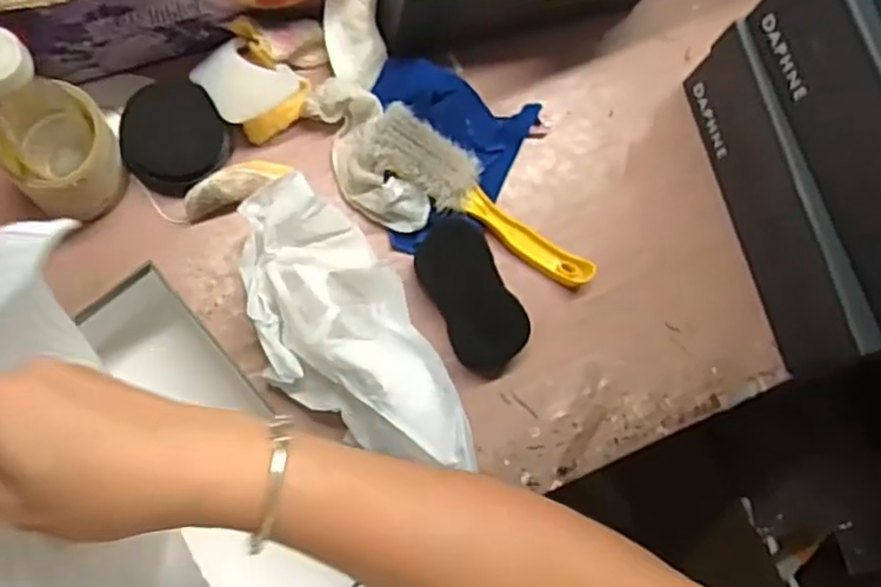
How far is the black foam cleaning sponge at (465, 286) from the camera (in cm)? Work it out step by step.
Endpoints: (432, 220), (508, 367)
Real size: about 14.4 cm
Size in the image = sqrt((508 - 432)^2 + (367 - 220)^2) = 165 px
Focal length: about 710 px
Distance = focal length * real size / size in the image = 710 * 14.4 / 165 = 62.0 cm
